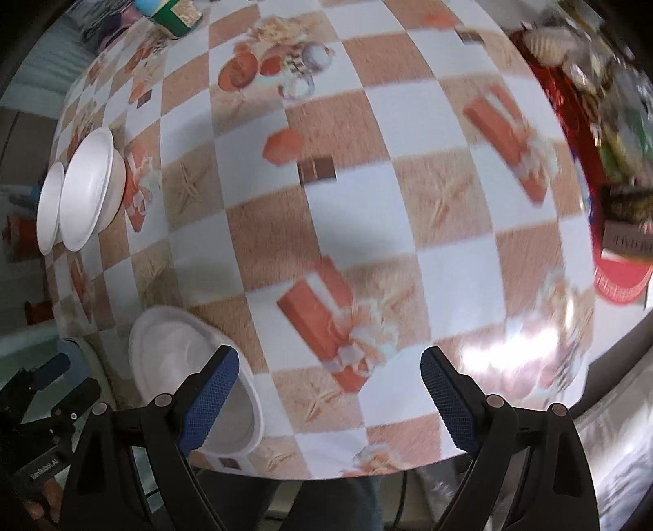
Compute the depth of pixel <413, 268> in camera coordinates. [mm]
181 mm.
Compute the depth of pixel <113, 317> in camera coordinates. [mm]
242 mm.
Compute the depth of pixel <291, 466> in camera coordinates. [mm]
221 mm.
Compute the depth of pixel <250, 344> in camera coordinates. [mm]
209 mm.
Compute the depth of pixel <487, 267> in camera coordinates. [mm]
170 mm.
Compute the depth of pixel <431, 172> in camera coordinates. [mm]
169 mm.
